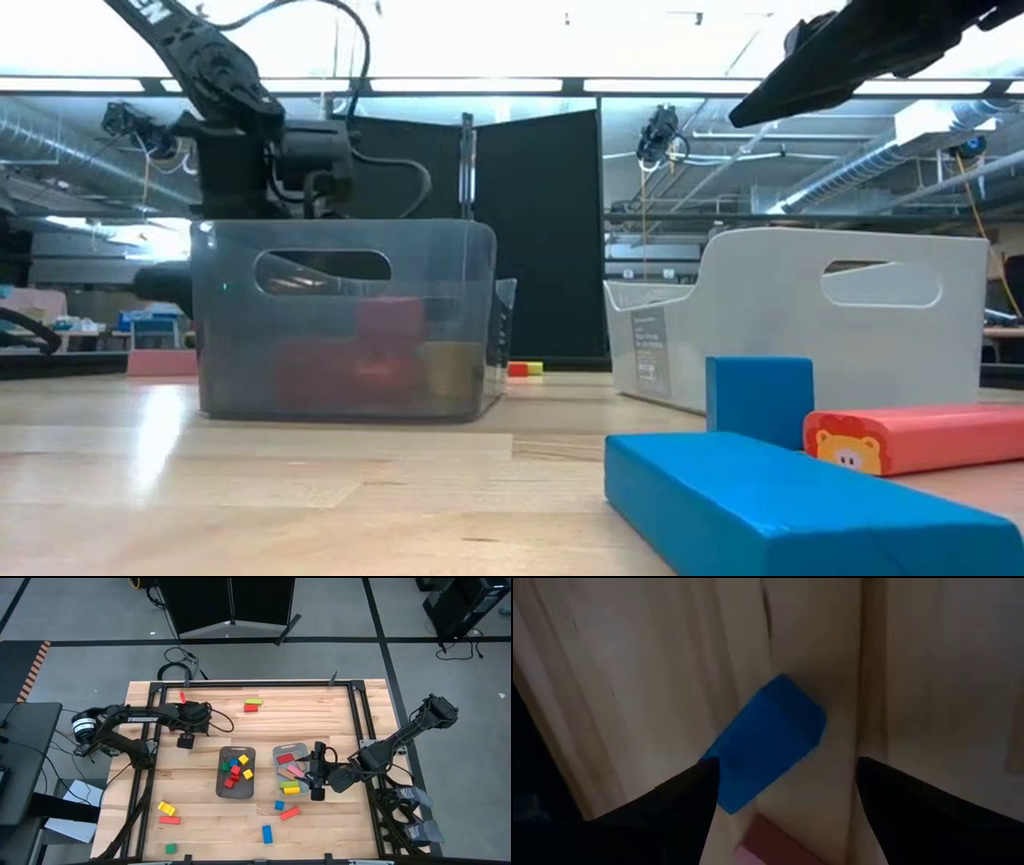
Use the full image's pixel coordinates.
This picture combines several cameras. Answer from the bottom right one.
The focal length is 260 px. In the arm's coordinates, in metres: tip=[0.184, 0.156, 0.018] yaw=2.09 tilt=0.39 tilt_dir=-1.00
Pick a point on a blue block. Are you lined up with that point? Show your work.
Blue block: at (764, 740)
Where the gripper would land: (794, 768)
Offset right in the image ~ -0.009 m
Offset up in the image ~ 0.017 m
Image right, in the arm's axes = (cos(yaw), sin(yaw)) = (cos(2.09), sin(2.09)) = (-0.496, 0.868)
Image up, in the arm's axes = (-sin(yaw), cos(yaw)) = (-0.868, -0.496)
Move = offset right * image right + offset up * image up = -0.009 * (-0.496, 0.868) + 0.017 * (-0.868, -0.496) = (-0.010, -0.016) m
Goal = tip + move = (0.184, 0.156) + (-0.010, -0.016) = (0.174, 0.140) m
Length of the move = sqrt((-0.010)**2 + (-0.016)**2) = 0.019 m
Lined up (within 0.02 m)? 0.019 < 0.02, so yes
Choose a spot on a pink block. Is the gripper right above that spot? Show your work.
Pink block: at (768, 845)
Where the gripper would land: (794, 768)
Offset right in the image ~ -0.016 m
Offset up in the image ~ -0.059 m
Image right, in the arm's axes = (cos(yaw), sin(yaw)) = (cos(2.09), sin(2.09)) = (-0.496, 0.868)
Image up, in the arm's axes = (-sin(yaw), cos(yaw)) = (-0.868, -0.496)
Move = offset right * image right + offset up * image up = -0.016 * (-0.496, 0.868) + (-0.059) * (-0.868, -0.496) = (0.059, 0.015) m
Goal = tip + move = (0.184, 0.156) + (0.059, 0.015) = (0.243, 0.171) m
Length of the move = sqrt(0.059**2 + 0.015**2) = 0.061 m
Lined up (within 0.02 m)? 0.061 >= 0.02, so no
